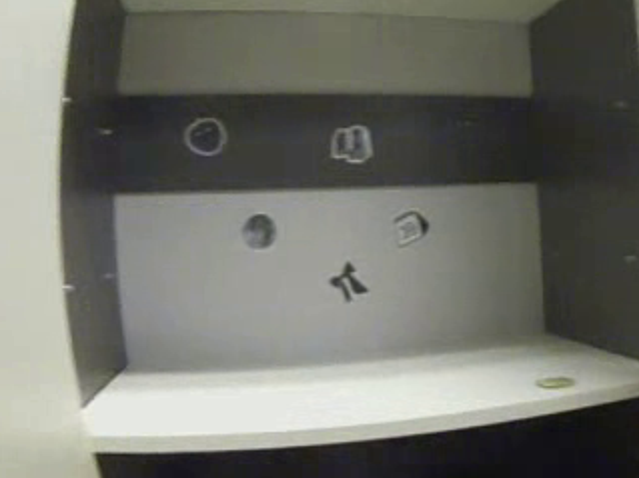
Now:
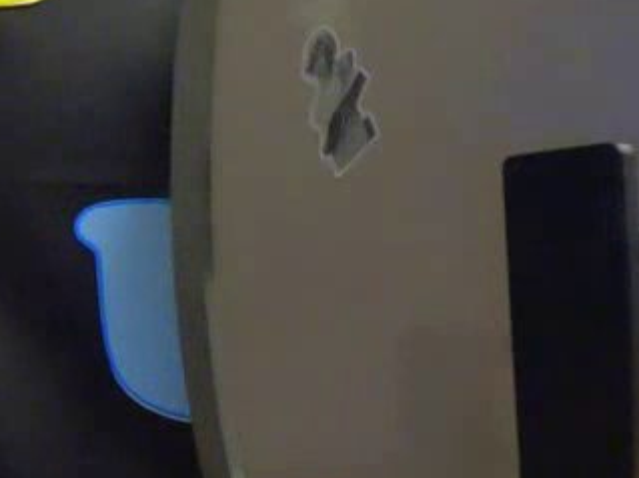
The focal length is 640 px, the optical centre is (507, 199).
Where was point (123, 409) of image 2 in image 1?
hidden
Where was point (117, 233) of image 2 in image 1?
hidden
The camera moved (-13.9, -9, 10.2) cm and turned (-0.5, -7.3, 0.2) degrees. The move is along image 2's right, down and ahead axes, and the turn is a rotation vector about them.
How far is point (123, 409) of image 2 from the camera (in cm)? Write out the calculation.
Match in image 1: hidden, so can't triangulate
Depth by eye ≈ 69.0 cm
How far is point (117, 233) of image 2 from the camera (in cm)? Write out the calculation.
Match in image 1: hidden, so can't triangulate
Depth by eye ≈ 69.9 cm
